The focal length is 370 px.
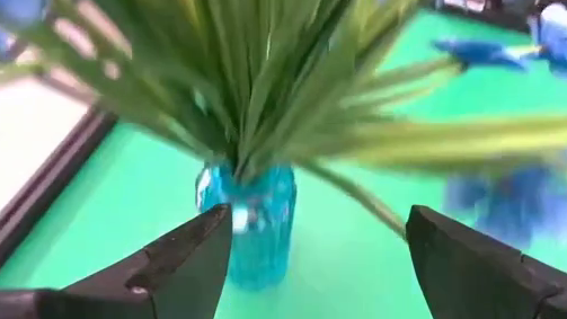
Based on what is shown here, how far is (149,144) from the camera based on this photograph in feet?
1.093

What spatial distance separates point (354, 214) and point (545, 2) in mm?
413

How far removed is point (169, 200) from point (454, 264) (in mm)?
261

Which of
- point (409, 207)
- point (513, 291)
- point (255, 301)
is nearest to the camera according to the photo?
point (513, 291)

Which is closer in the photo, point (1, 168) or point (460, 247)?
point (460, 247)

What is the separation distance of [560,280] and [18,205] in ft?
1.103

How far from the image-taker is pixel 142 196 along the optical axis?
0.306 m

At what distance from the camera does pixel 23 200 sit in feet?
0.938

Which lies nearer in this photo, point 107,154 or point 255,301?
point 255,301

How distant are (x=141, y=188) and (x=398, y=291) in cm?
22.2

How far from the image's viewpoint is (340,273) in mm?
277

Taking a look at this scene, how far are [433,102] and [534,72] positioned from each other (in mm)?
141

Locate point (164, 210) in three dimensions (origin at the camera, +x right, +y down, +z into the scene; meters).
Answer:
(-0.098, 0.042, 0.300)

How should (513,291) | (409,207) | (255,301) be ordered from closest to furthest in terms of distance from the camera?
(513,291)
(255,301)
(409,207)

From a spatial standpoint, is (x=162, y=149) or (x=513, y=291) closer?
(x=513, y=291)

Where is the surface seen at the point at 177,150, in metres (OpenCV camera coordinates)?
(-0.096, -0.008, 0.330)

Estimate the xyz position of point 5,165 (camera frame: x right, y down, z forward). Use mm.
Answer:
(-242, 5, 317)

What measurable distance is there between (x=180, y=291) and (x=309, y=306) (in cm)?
21.5

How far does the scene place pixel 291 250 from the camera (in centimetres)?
28.6

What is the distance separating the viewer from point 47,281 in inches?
10.50

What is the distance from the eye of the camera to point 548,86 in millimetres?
399

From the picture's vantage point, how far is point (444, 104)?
1.231ft

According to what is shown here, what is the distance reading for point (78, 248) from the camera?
0.281 metres
